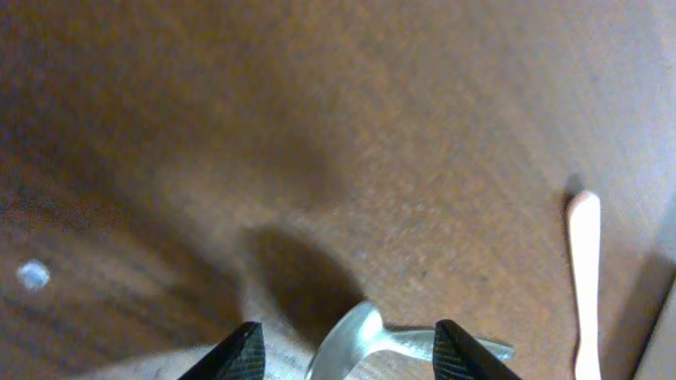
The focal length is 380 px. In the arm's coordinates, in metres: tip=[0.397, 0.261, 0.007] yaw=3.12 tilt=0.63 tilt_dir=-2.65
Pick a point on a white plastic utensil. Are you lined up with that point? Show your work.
White plastic utensil: at (584, 207)
Spot straight below the gripper: (312, 311)
Gap right in the image ≈ 0.152 m
Gap up in the image ≈ 0.020 m
Image right, in the arm's axes = (cos(yaw), sin(yaw)) = (cos(3.12), sin(3.12)) = (-1.000, 0.022)
Image up, in the arm's axes = (-sin(yaw), cos(yaw)) = (-0.022, -1.000)
Move = gap right × image right + gap up × image up = 0.152 × (-1.000, 0.022) + 0.020 × (-0.022, -1.000) = (-0.152, -0.017) m
Target = tip + move = (0.397, 0.261) + (-0.152, -0.017) = (0.245, 0.244) m
Distance to move = √((-0.152)² + (-0.017)²) = 0.153 m
Lined up (within 0.02 m)? 0.153 ≥ 0.02, so no
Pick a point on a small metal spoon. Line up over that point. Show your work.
Small metal spoon: at (358, 337)
Spot straight below the gripper: (312, 311)
Gap right in the image ≈ 0.016 m
Gap up in the image ≈ -0.013 m
Image right, in the arm's axes = (cos(yaw), sin(yaw)) = (cos(3.12), sin(3.12)) = (-1.000, 0.022)
Image up, in the arm's axes = (-sin(yaw), cos(yaw)) = (-0.022, -1.000)
Move = gap right × image right + gap up × image up = 0.016 × (-1.000, 0.022) + (-0.013) × (-0.022, -1.000) = (-0.016, 0.013) m
Target = tip + move = (0.397, 0.261) + (-0.016, 0.013) = (0.381, 0.274) m
Distance to move = √((-0.016)² + 0.013²) = 0.021 m
Lined up before moving (within 0.02 m)? 0.021 ≥ 0.02, so no
